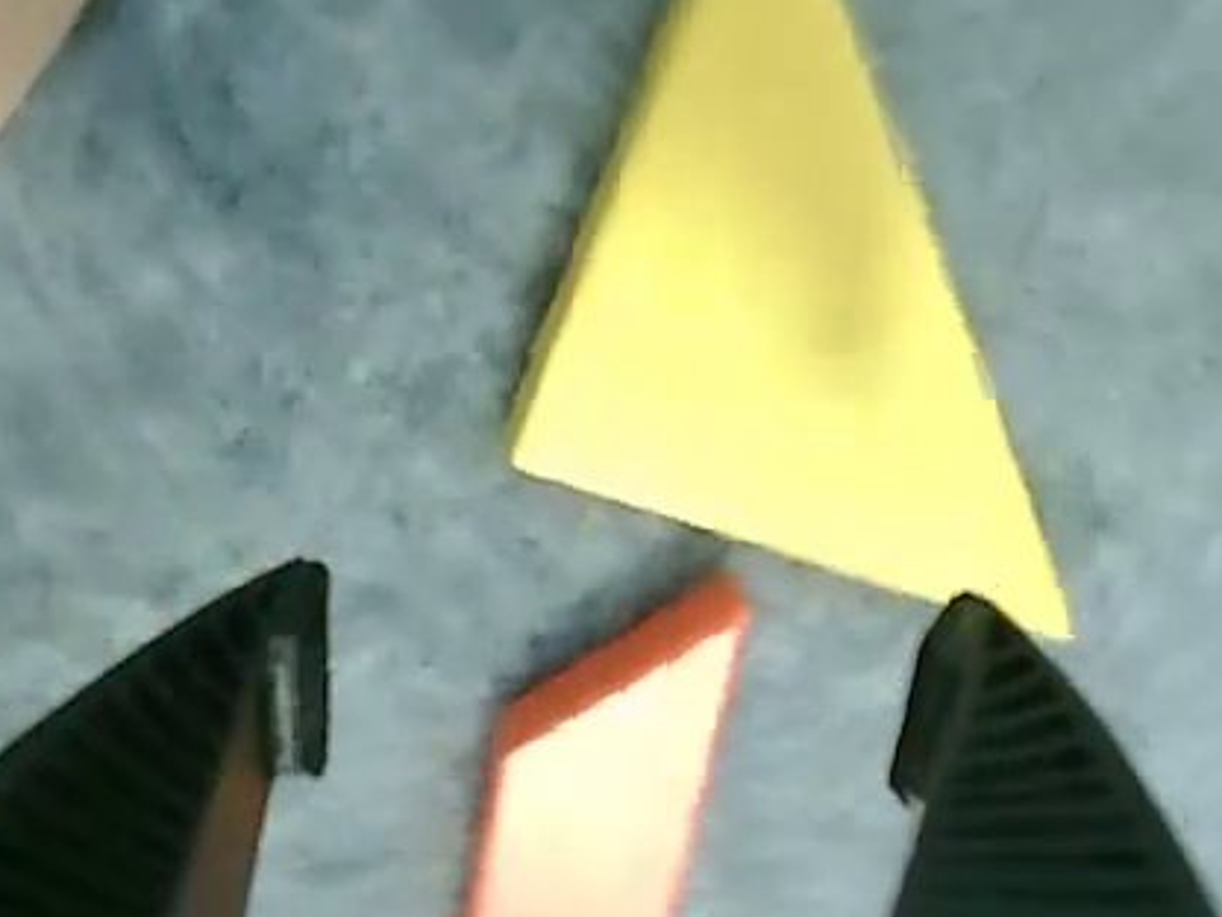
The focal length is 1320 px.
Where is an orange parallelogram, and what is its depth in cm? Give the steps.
Pixel: (597, 803)
Endpoints: (487, 780), (698, 831)
Size in the image = √((698 − 487)² + (831 − 780)²) = 217 px
Real size ≈ 2.7 cm
Distance from the camera = focal length × real size / size in the image = 1320 × 2.7 / 217 = 16.4 cm
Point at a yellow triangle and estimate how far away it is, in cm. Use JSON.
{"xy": [782, 280], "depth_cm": 13.8}
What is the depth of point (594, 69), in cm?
13.8
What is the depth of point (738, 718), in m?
0.165
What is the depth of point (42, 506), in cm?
15.4
